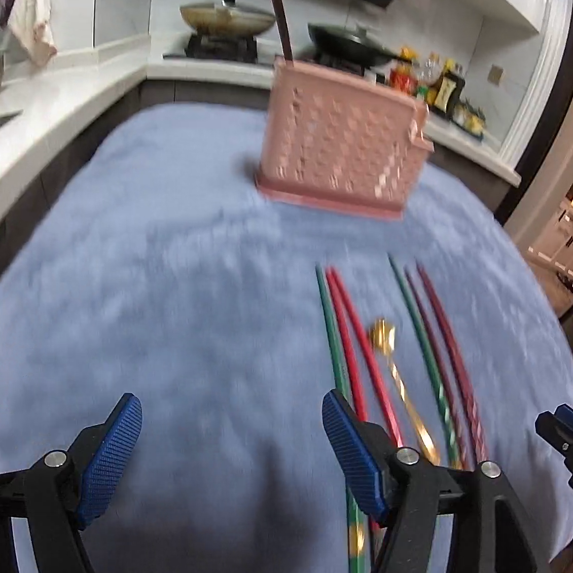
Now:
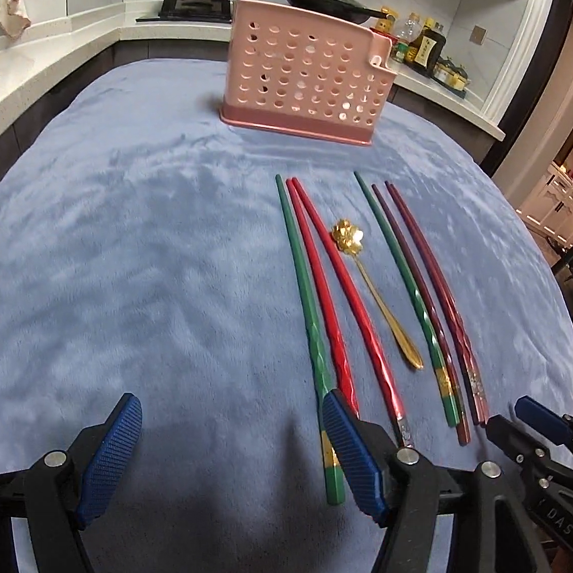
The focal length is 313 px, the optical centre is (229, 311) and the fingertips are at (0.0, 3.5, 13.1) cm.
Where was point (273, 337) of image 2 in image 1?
[311, 440]
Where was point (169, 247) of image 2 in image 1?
[216, 352]
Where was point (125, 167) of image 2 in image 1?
[164, 248]
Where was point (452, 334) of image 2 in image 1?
[468, 425]
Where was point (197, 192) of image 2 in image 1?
[241, 288]
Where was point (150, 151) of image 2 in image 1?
[189, 229]
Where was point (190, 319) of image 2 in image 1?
[238, 428]
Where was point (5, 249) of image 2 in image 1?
[45, 339]
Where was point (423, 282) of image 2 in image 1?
[447, 377]
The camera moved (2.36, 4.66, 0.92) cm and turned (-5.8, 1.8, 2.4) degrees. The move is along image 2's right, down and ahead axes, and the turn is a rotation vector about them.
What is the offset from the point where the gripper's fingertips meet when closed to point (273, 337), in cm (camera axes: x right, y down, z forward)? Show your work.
Same point in image 1: (311, 440)
Lens distortion: too large to triangulate
Depth by eye ~ 17.0 cm
Right of the camera = (x - centre x) * depth / focal length = (273 - 229) * 17.0 / 313 = 2.4 cm
Down from the camera = (y - centre y) * depth / focal length = (337 - 311) * 17.0 / 313 = 1.4 cm
Offset = (right, down, depth) - fingertips = (2.4, 1.4, 17.0) - (0.0, 3.5, 13.1) = (2.4, -2.1, 3.9) cm
Between the fingers? no
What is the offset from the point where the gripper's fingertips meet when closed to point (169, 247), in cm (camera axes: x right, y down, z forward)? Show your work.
Same point in image 1: (216, 352)
Lens distortion: small
Corrected for the turn = (216, 352) rotated by (5.8, -1.8, -2.4) degrees = (207, 321)
Disparity in y = 321 - 247 = 74 px
Pixels from centre = 321 - 311 = 10 px
Depth = (focal length * move down - pixels from centre * move ahead) / disparity = (313 * 4.66 - 10 * 0.92) / 74 = (1458.58 - 9.2) / 74 = 1449.38 / 74 = 19.6 cm
Right of the camera ~ -3.9 cm
Down from the camera ~ -4.1 cm
Offset = (right, down, depth) - fingertips = (-3.9, -4.1, 19.6) - (0.0, 3.5, 13.1) = (-3.9, -7.6, 6.5) cm
Between the fingers? no
